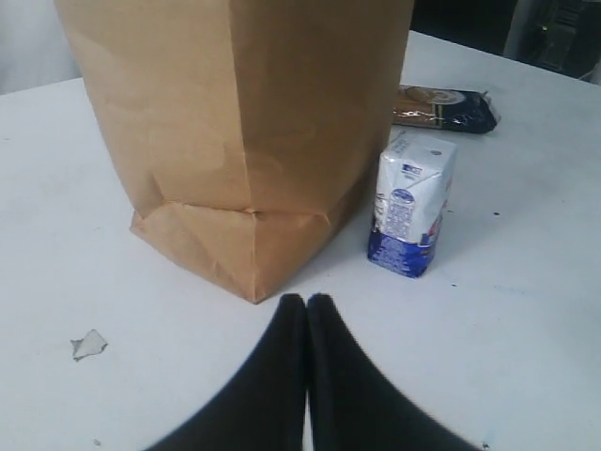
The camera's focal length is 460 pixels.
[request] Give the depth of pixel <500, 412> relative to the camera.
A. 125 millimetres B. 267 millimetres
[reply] B. 267 millimetres
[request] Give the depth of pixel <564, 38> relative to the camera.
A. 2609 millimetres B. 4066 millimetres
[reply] A. 2609 millimetres
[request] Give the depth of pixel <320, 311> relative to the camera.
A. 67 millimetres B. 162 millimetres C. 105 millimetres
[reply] C. 105 millimetres
